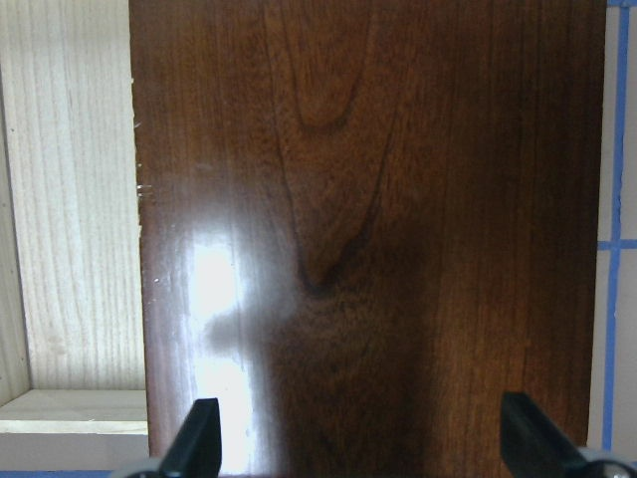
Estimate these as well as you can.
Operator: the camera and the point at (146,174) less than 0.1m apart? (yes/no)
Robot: No.
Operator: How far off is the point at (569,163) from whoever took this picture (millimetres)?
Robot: 257mm or so.
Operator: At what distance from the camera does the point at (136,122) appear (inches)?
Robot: I'd say 10.1in.
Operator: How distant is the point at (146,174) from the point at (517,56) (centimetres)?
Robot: That's roughly 21.4cm.
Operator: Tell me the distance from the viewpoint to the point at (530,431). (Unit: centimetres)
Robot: Depth: 12.3cm.
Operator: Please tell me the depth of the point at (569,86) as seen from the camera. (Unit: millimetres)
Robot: Around 252mm.
